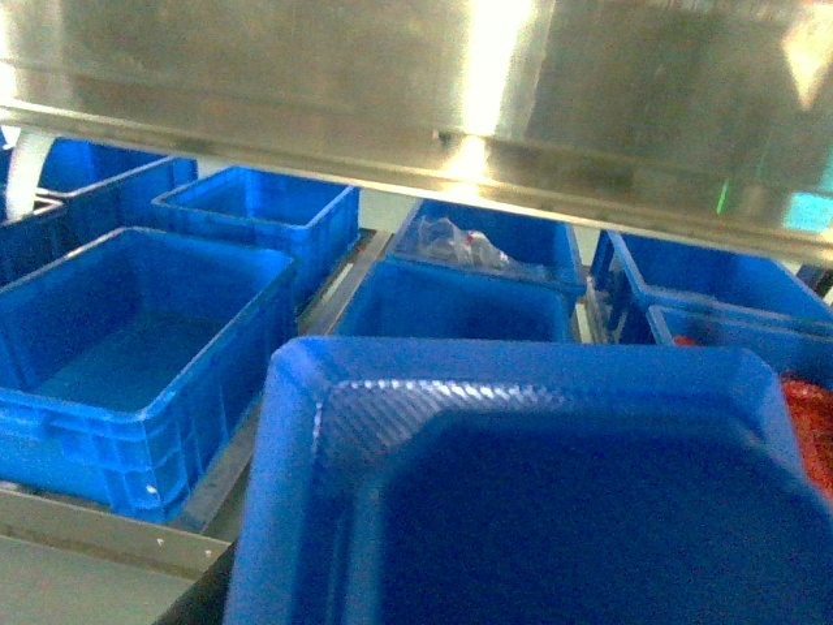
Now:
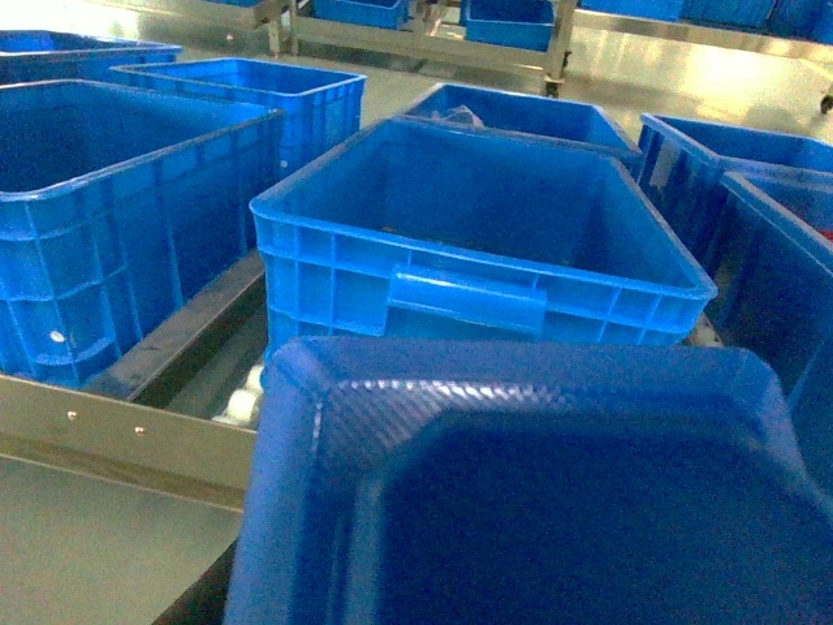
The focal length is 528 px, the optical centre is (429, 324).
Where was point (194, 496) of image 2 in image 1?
hidden
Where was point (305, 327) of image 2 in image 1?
hidden
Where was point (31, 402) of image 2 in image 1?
[132, 533]
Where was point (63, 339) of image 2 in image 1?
[155, 491]
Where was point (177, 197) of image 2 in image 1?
[225, 365]
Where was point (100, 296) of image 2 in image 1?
[179, 456]
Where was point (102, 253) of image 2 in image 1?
[180, 429]
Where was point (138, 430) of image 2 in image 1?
[207, 552]
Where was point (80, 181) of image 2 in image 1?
[169, 392]
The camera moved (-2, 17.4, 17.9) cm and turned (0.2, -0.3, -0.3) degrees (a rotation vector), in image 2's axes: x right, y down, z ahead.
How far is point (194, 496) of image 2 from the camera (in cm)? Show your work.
Same point in image 1: hidden, so can't triangulate
Depth by eye ≈ 42.0 cm
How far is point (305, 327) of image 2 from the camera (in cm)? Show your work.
Same point in image 1: hidden, so can't triangulate
Depth by eye ≈ 40.0 cm
